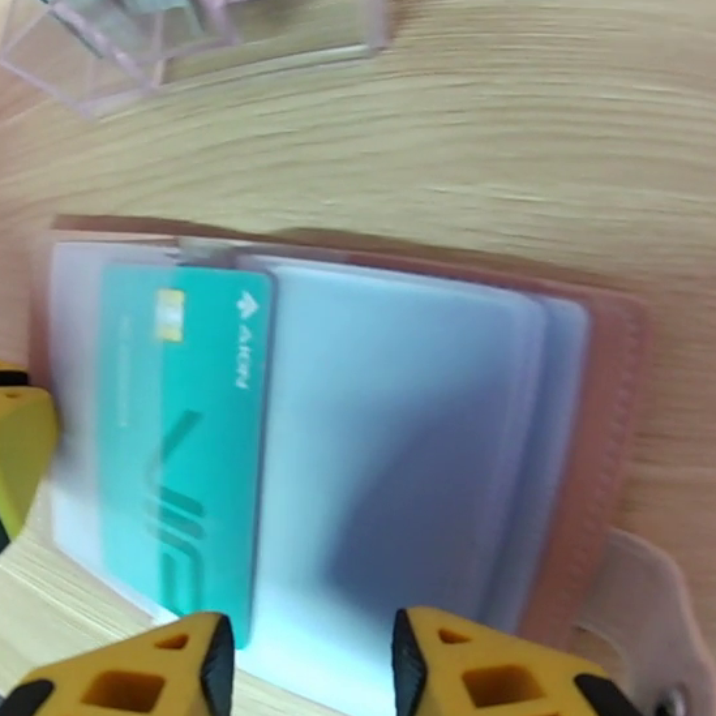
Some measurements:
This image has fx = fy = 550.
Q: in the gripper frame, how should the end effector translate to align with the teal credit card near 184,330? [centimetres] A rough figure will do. The offset is 3 centimetres to the left and 4 centimetres up.
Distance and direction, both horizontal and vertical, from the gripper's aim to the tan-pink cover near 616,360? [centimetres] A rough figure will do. Correction is 5 centimetres to the right and 5 centimetres up.
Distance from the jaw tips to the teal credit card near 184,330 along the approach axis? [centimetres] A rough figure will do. Approx. 5 centimetres.
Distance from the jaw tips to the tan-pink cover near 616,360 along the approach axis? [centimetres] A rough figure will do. Looks like 2 centimetres.
